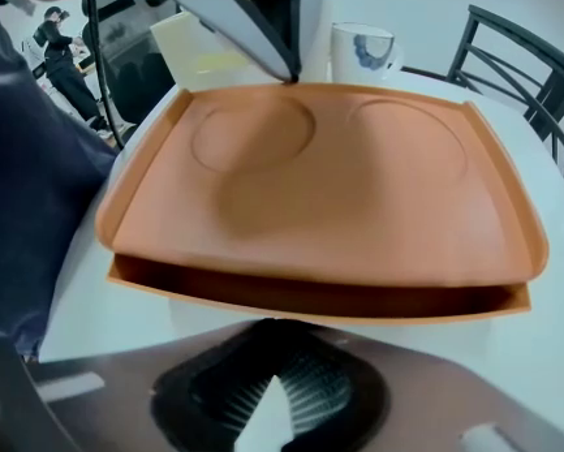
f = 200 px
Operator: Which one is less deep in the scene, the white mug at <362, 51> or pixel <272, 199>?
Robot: pixel <272, 199>
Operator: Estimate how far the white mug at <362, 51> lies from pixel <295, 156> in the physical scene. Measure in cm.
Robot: 19.0
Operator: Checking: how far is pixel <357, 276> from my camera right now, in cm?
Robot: 7.4
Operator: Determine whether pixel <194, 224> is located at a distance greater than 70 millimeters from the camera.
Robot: Yes
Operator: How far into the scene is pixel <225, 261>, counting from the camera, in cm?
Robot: 8.1
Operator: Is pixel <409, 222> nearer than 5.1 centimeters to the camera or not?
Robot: No
